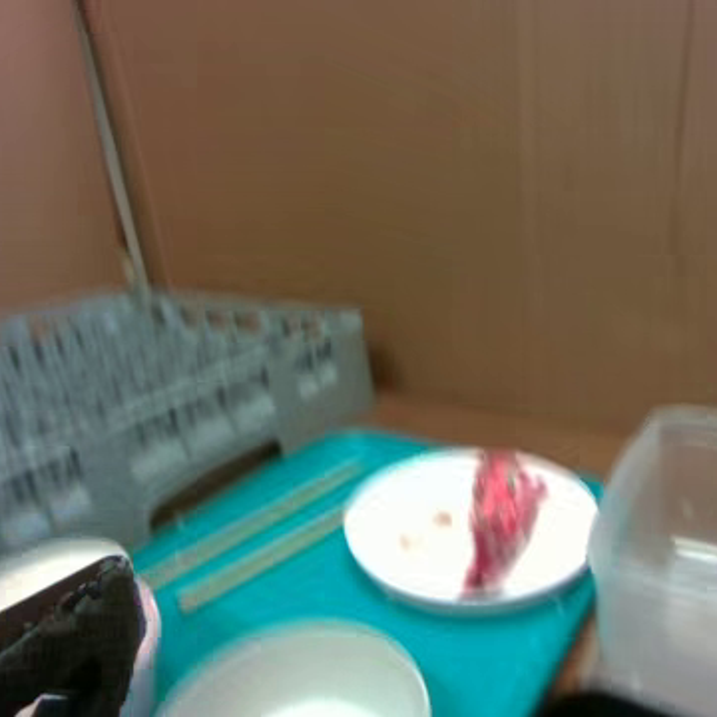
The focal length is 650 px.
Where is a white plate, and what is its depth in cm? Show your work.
Pixel: (313, 668)
Opposite edges: (198, 669), (417, 669)
Size in pixels = 417 - 198 = 219 px
Real size ≈ 10.8 cm
Distance from the camera = focal length · real size / size in pixels = 650 · 10.8 / 219 = 32.1 cm
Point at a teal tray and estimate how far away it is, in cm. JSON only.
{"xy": [488, 658], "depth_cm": 37.0}
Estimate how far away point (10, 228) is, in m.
0.889
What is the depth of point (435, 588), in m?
0.422
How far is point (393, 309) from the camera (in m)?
0.764
